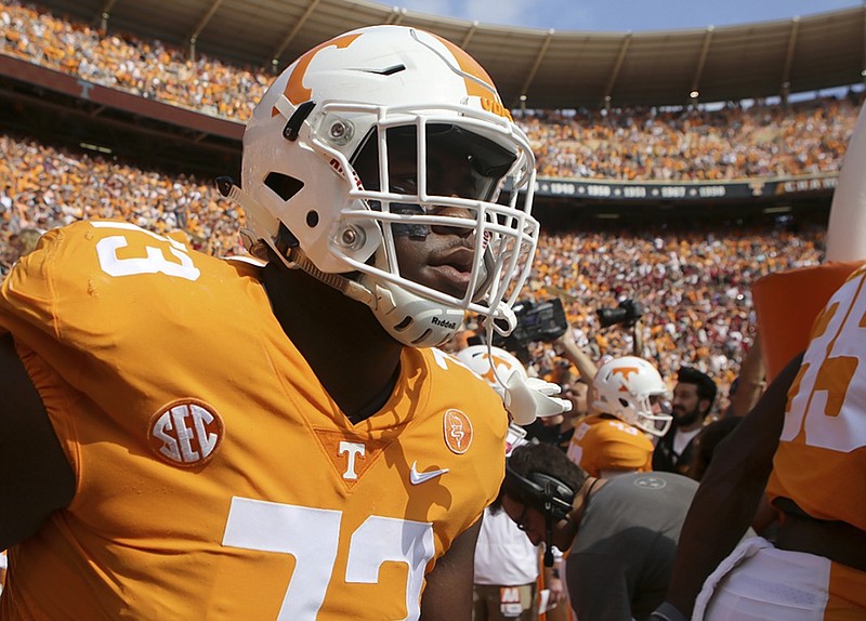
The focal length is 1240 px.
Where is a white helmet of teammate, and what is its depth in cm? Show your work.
Location: (375, 206)
Opposite edges: (288, 67), (515, 322)
Apparent size = sqrt((515 - 288)^2 + (322 - 67)^2) = 341 px
Actual size: about 31.0 cm
Depth = focal length * actual size / apparent size = 1240 * 31.0 / 341 = 112.7 cm
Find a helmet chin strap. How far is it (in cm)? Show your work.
Location: (290, 253)
Opposite edges: (217, 186), (372, 305)
Apparent size = sqrt((372 - 217)^2 + (305 - 186)^2) = 195 px
Actual size: about 17.9 cm
Depth = focal length * actual size / apparent size = 1240 * 17.9 / 195 = 113.8 cm
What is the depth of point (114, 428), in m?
1.000
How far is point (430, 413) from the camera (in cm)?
117.7
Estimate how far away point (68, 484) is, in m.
0.988
